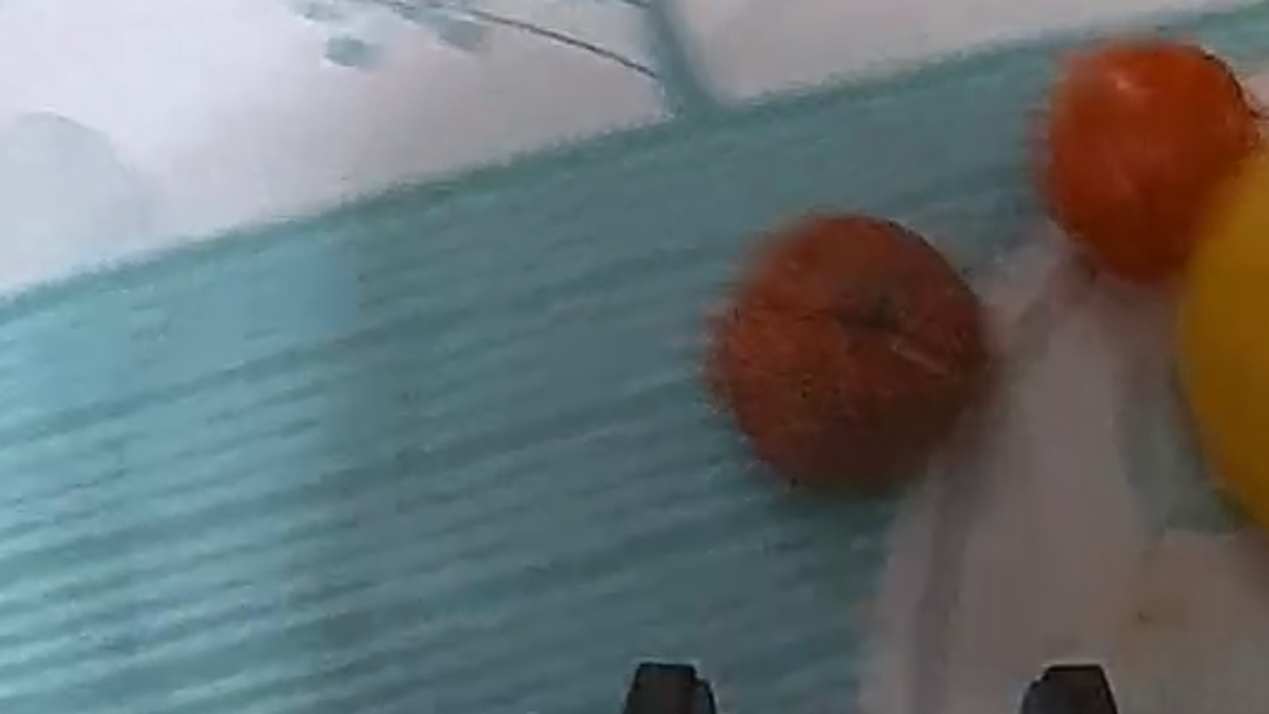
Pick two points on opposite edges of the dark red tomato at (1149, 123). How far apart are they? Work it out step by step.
Actual size ≈ 2.9 cm
Edges: (1077, 244), (1196, 47)
Apparent size = √((1196 − 1077)² + (244 − 47)²) = 230 px
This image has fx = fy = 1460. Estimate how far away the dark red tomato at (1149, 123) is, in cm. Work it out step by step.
Depth = focal length × actual size ÷ apparent size = 1460 × 2.9 ÷ 230 = 18.4 cm
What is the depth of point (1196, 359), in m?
0.16
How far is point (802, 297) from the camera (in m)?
0.15
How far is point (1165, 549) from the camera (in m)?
0.17
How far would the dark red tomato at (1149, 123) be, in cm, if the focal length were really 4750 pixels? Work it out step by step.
Depth = focal length × actual size ÷ apparent size = 4750 × 2.9 ÷ 230 = 59.9 cm
